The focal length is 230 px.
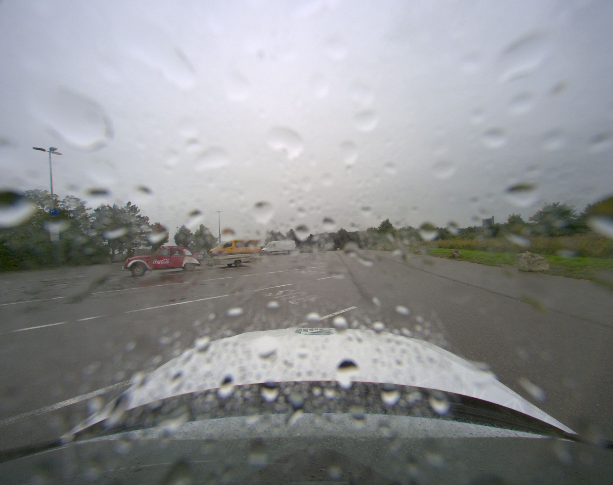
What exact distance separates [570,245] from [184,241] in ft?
141

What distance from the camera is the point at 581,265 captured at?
7.79m

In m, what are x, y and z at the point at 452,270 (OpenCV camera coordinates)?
(5.98, 1.20, 9.66)

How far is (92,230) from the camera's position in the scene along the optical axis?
42.0 m

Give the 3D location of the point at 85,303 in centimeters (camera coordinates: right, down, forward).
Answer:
(-621, 170, 631)

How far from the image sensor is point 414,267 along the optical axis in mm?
11263

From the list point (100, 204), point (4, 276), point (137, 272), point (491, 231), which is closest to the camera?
point (137, 272)

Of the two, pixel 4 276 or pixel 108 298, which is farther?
pixel 4 276

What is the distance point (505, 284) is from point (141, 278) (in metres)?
15.4

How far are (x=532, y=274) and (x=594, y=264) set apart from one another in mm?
1960

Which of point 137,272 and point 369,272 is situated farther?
point 137,272

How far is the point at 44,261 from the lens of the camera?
19.2 meters

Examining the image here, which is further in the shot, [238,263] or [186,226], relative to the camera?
[186,226]

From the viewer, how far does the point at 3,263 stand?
16.9 metres

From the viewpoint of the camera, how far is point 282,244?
1678 inches

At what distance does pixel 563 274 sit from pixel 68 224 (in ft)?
187

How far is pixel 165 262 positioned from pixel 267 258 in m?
11.2

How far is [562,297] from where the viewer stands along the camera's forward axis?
5.00 m

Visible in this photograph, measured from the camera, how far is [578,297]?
492cm

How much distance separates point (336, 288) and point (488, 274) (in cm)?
557

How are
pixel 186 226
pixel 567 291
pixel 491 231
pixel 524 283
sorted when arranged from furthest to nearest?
1. pixel 491 231
2. pixel 186 226
3. pixel 524 283
4. pixel 567 291

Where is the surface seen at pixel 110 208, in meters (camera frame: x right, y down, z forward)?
(-38.99, -6.17, 44.66)

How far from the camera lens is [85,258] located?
22.4 m
